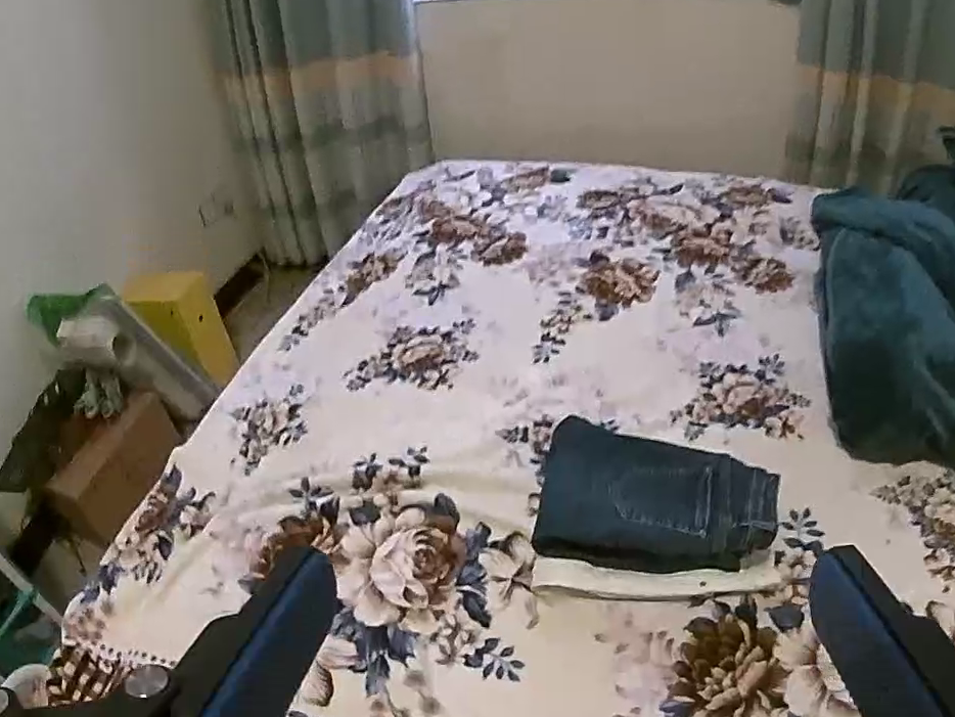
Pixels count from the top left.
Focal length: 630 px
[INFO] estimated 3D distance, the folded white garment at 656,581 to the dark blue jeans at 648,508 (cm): 9.0
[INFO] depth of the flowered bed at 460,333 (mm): 1127
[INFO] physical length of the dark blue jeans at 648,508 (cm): 29.4
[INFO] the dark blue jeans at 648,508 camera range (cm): 74.2
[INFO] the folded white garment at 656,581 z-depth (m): 0.717
